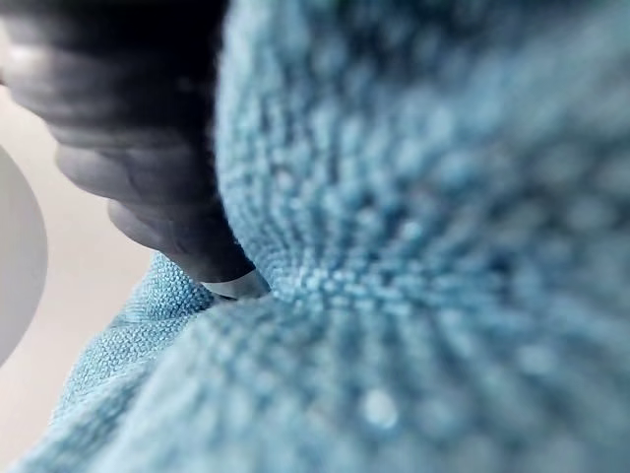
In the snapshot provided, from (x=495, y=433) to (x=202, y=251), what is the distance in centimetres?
6.5

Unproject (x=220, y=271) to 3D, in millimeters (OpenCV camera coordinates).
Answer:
(-22, 6, 77)

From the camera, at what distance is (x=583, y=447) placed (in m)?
0.035

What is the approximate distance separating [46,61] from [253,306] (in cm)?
5.4

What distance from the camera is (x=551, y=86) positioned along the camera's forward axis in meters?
0.037

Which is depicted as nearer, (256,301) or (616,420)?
(616,420)

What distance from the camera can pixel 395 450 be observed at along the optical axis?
0.040 meters

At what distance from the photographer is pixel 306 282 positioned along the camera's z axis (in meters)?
0.061

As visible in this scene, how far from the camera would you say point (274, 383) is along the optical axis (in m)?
0.049

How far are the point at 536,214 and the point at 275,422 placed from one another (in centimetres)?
4.9

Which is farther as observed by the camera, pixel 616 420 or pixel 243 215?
pixel 243 215

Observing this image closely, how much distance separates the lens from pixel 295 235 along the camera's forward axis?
0.184ft

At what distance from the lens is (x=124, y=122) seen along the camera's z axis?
48 millimetres

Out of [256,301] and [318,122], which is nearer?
[318,122]

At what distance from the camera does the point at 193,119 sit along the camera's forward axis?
50 mm

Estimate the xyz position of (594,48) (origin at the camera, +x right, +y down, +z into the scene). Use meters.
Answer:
(0.035, -0.024, 0.035)

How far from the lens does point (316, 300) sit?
2.36 inches

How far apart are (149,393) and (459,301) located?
0.199 ft

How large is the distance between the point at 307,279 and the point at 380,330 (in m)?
0.017

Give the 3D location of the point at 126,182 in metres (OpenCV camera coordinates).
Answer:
(-0.035, -0.013, 0.058)
